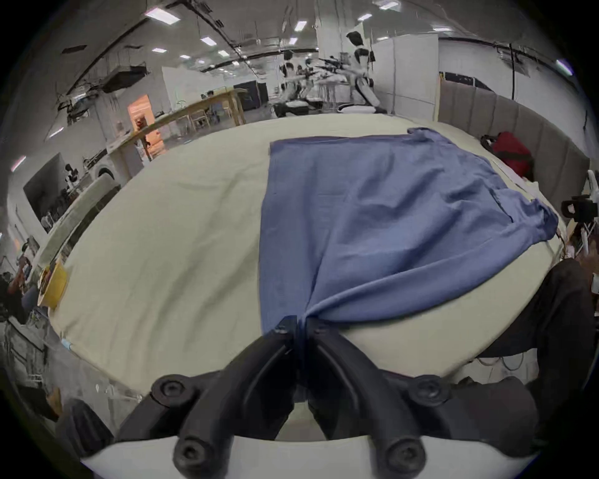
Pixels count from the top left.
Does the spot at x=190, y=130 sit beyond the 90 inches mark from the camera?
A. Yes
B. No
A.
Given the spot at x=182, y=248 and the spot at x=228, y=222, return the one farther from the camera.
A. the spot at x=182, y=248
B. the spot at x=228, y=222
B.
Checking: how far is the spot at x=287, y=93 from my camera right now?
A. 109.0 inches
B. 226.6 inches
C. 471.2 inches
A.
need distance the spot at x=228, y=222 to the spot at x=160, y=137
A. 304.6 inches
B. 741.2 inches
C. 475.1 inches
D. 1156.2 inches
A.
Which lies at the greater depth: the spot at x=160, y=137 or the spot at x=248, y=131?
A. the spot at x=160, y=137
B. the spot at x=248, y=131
A.
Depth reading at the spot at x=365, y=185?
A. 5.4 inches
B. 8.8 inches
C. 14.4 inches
B.
